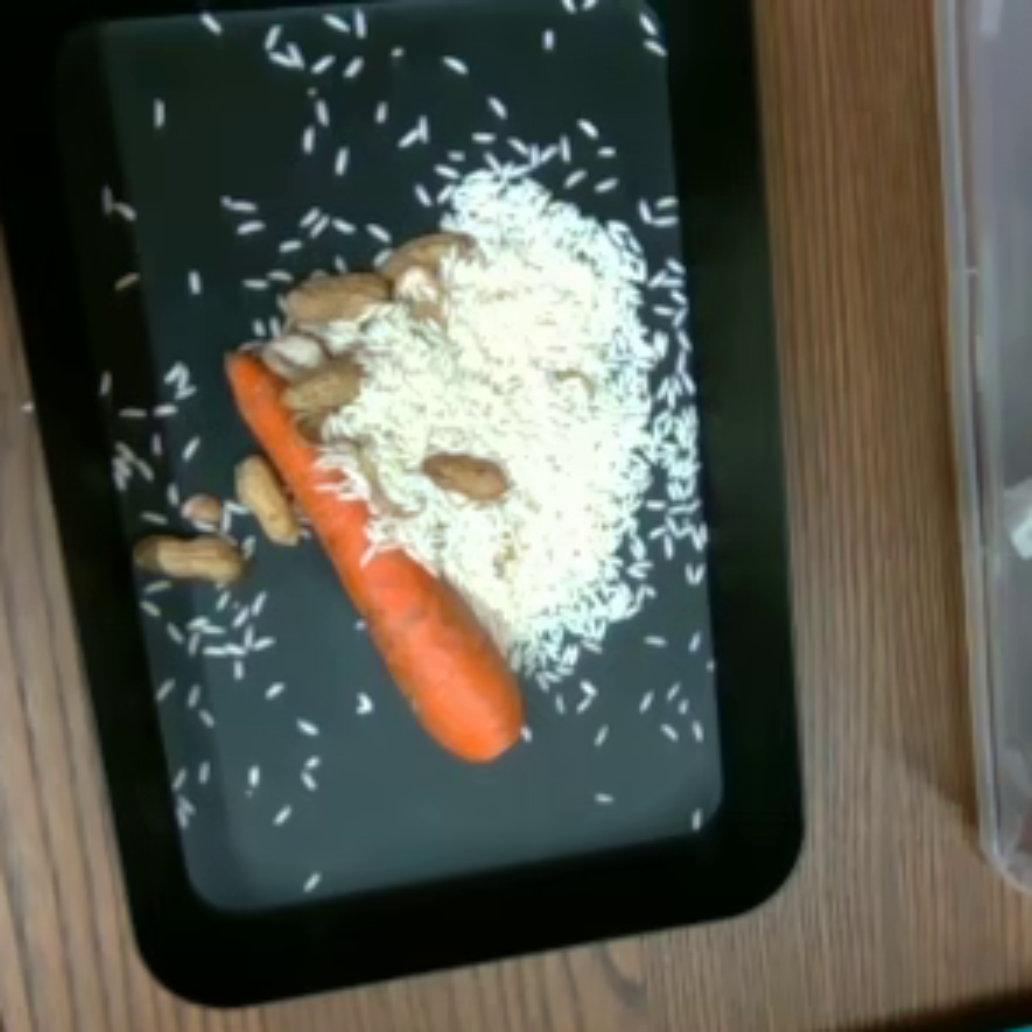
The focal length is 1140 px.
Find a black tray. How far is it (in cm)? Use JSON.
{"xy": [442, 862], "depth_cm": 34.5}
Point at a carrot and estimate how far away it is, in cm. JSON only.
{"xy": [449, 669], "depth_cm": 31.1}
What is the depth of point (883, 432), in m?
0.34
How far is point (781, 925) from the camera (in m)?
0.37
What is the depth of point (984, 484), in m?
0.35
